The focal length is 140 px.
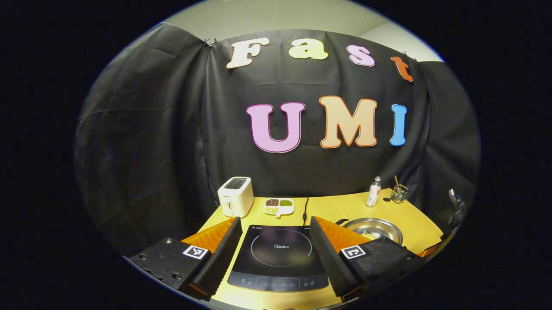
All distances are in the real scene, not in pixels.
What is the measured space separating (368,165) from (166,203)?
3.399 feet

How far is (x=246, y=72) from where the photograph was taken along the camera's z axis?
0.60 metres

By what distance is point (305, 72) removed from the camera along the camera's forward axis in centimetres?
56.3

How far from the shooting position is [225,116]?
67.5 cm

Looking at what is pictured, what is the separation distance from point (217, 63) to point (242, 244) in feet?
3.42

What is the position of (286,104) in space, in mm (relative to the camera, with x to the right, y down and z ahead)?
(45, -292, 610)

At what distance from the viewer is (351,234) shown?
91 millimetres

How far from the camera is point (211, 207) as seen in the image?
76.1 cm

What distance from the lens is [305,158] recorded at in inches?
26.97

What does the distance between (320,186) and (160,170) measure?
79.2 centimetres

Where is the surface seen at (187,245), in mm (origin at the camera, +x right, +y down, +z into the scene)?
(-65, 72, 63)

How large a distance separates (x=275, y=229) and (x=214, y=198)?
0.53 metres

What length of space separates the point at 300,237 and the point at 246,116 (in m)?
0.66

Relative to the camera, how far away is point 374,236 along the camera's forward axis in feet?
1.09

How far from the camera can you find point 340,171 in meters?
0.69

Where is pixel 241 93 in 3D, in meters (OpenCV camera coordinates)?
(-0.188, -0.389, 0.634)

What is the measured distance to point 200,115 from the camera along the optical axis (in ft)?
2.23

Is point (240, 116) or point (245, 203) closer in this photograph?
point (245, 203)

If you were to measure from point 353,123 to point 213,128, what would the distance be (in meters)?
0.75

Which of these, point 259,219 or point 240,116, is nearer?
point 259,219
